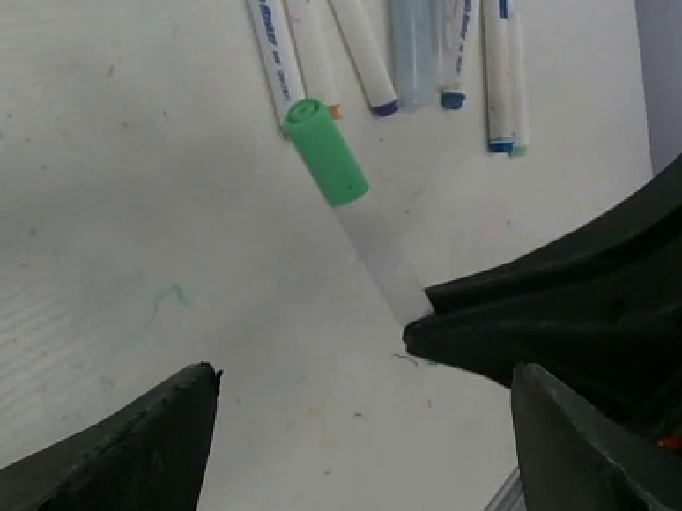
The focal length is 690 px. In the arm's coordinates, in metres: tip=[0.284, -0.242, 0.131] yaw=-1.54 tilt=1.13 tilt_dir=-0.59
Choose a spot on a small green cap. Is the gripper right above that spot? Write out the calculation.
Small green cap: pixel (312, 129)
Where the gripper would land: (83, 325)
Gap right in the image ≈ 0.014 m
Gap up in the image ≈ 0.056 m
Image right, in the arm's axes = (cos(yaw), sin(yaw)) = (cos(-1.54), sin(-1.54)) = (0.031, -1.000)
Image up, in the arm's axes = (-sin(yaw), cos(yaw)) = (1.000, 0.031)
Move = gap right · image right + gap up · image up = 0.014 · (0.031, -1.000) + 0.056 · (1.000, 0.031) = (0.056, -0.012) m
Target = tip + move = (0.284, -0.242) + (0.056, -0.012) = (0.340, -0.254) m
Length of the move = √(0.056² + (-0.012)²) = 0.057 m
Lined up (within 0.02 m)? 0.057 ≥ 0.02, so no
